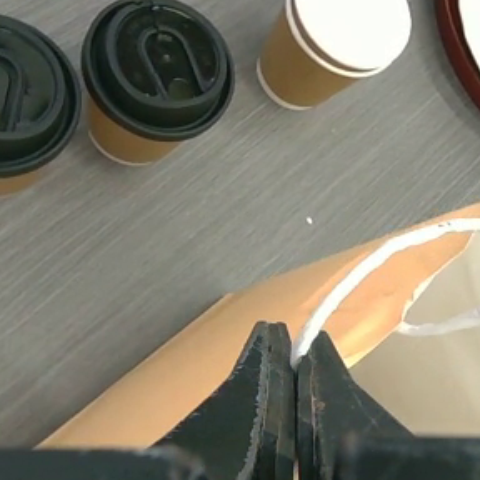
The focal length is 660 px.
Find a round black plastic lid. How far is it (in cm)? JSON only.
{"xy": [159, 72], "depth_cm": 37.0}
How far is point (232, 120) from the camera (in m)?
0.498
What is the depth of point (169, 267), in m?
0.453
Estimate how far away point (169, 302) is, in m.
0.448
